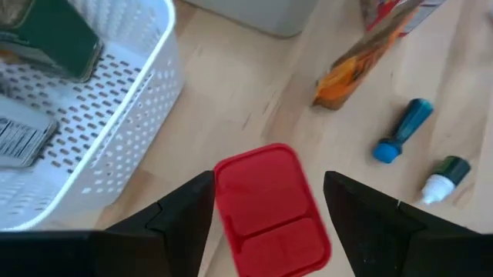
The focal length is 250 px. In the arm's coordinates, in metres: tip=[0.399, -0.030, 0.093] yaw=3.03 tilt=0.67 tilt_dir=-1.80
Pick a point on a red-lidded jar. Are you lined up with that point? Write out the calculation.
Red-lidded jar: at (269, 209)
Going straight down, the gripper lands at: (266, 188)
Gap right in the picture ≈ 0.001 m
Gap up in the picture ≈ -0.010 m
Picture right, in the arm's axes = (cos(yaw), sin(yaw)) = (cos(3.03), sin(3.03)) = (-0.994, 0.111)
Picture up, in the arm's axes = (-sin(yaw), cos(yaw)) = (-0.111, -0.994)
Move = gap right × picture right + gap up × picture up = 0.001 × (-0.994, 0.111) + (-0.010) × (-0.111, -0.994) = (0.000, 0.010) m
New position = tip + move = (0.399, -0.030) + (0.000, 0.010) = (0.399, -0.020) m
Length of the move = √(0.000² + 0.010²) = 0.010 m
Lined up (within 0.02 m)? 0.010 < 0.02, so yes
